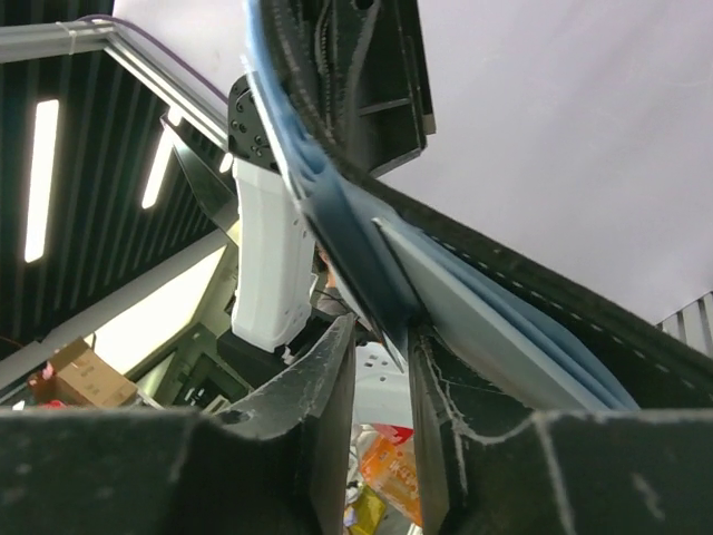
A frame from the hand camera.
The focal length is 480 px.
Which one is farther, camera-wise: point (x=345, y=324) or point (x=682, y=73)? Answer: Of point (x=345, y=324) and point (x=682, y=73), the one sitting further away is point (x=682, y=73).
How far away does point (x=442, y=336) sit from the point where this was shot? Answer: As far as I can tell, point (x=442, y=336) is 12.4cm from the camera.
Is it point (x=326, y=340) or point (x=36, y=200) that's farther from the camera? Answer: Comparing how far point (x=326, y=340) and point (x=36, y=200) are from the camera, the farther is point (x=36, y=200).
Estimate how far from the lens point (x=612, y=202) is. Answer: In camera coordinates, point (x=612, y=202) has a depth of 56.7cm.
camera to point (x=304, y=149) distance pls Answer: The picture puts point (x=304, y=149) at a depth of 10.5cm.
